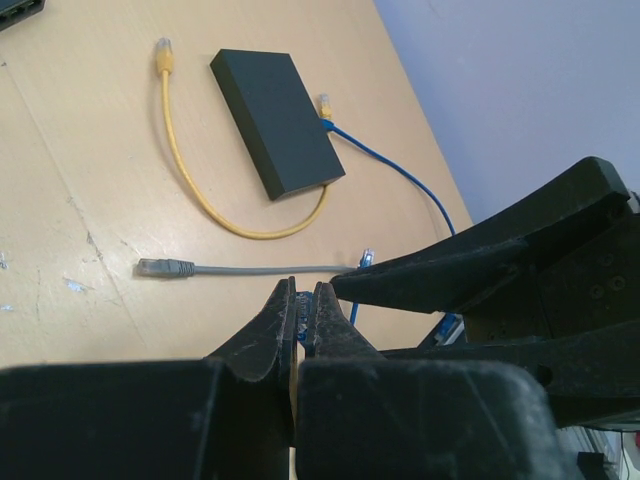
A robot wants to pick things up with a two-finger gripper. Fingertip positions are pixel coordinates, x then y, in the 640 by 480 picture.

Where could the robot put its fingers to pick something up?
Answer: [[180, 250], [181, 290]]

